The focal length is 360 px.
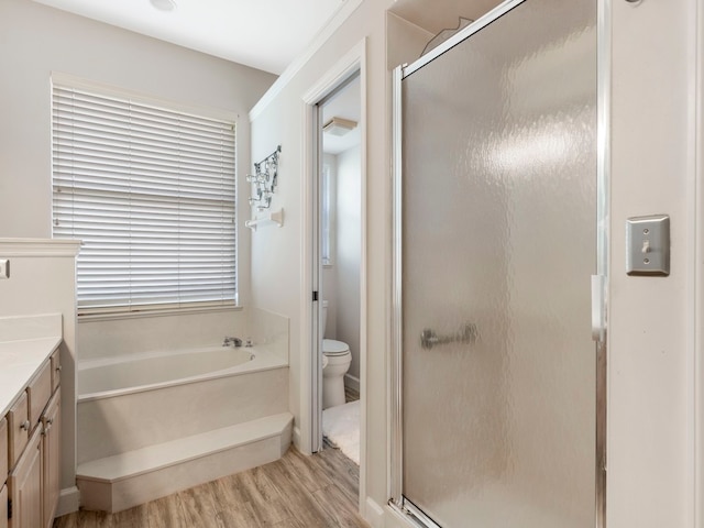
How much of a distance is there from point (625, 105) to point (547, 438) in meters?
0.85

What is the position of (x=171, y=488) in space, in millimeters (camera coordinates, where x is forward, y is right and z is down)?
(1933, -965, 1199)

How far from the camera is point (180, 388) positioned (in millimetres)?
2197

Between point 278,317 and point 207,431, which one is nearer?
point 207,431

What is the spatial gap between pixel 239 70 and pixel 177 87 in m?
0.54

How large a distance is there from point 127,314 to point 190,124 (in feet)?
5.24

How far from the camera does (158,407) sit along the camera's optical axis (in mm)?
2135

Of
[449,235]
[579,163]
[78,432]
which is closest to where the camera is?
[579,163]

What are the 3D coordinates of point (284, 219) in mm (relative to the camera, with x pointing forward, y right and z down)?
(2584, -482, -318)

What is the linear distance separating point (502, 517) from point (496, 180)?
1.05 meters

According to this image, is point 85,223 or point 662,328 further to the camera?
point 85,223

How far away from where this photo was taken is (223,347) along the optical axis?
9.79 feet

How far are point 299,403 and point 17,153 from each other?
2.44m

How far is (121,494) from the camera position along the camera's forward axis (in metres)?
1.81

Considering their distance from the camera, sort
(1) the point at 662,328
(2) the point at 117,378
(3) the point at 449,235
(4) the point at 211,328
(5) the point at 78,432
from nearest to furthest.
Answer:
(1) the point at 662,328, (3) the point at 449,235, (5) the point at 78,432, (2) the point at 117,378, (4) the point at 211,328

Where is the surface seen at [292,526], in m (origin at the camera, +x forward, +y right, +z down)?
(1.70, -0.28, 1.23)

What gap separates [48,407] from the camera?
58.6 inches

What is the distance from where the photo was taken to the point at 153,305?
9.46ft

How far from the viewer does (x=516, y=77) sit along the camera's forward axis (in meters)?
1.06

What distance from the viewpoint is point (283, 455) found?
2281mm

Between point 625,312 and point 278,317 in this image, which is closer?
point 625,312

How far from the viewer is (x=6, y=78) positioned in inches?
91.0

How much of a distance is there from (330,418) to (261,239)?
1515 mm
